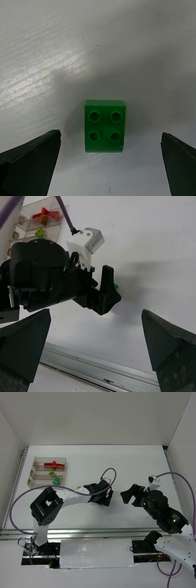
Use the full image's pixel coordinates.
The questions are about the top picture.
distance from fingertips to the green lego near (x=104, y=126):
1.0 centimeters.
